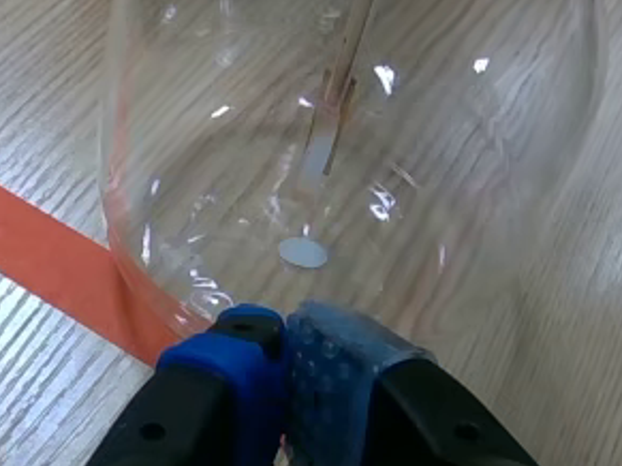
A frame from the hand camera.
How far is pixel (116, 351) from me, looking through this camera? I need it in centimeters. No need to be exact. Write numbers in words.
Eighteen centimetres.
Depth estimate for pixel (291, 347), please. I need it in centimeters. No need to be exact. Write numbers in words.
Twelve centimetres.
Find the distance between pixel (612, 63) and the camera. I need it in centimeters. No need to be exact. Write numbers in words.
Twenty-seven centimetres.
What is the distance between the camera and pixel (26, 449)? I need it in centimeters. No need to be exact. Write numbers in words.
Seventeen centimetres.
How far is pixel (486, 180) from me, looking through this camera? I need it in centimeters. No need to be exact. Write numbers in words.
Twenty-three centimetres.
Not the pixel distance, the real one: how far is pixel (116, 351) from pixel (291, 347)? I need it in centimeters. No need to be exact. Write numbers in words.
Eight centimetres.
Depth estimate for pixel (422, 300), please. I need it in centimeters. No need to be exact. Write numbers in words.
Twenty-one centimetres.
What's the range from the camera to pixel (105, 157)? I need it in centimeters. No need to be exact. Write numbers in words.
Twenty-one centimetres.
